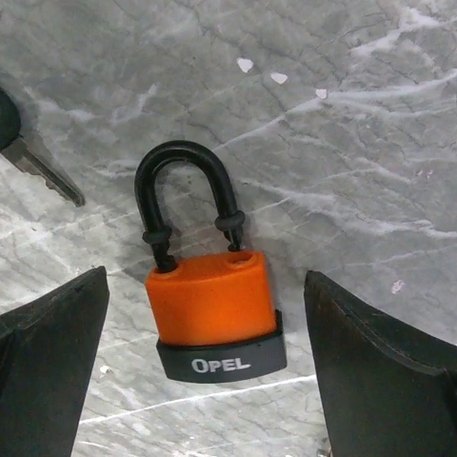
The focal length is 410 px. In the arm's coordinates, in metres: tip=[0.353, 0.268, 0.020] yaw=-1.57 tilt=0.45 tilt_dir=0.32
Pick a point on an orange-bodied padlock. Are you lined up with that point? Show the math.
Orange-bodied padlock: pixel (219, 321)
Spot straight below the gripper: (203, 278)
Gap right in the picture ≈ 0.007 m
Gap up in the picture ≈ -0.008 m
Picture right, in the arm's axes = (cos(yaw), sin(yaw)) = (cos(-1.57), sin(-1.57)) = (0.001, -1.000)
Picture up, in the arm's axes = (-sin(yaw), cos(yaw)) = (1.000, 0.001)
Move = gap right × picture right + gap up × picture up = 0.007 × (0.001, -1.000) + (-0.008) × (1.000, 0.001) = (-0.008, -0.007) m
New position = tip + move = (0.353, 0.268) + (-0.008, -0.007) = (0.345, 0.261) m
Distance to move = √((-0.008)² + (-0.007)²) = 0.011 m
Lined up (within 0.02 m)? 0.011 < 0.02, so yes
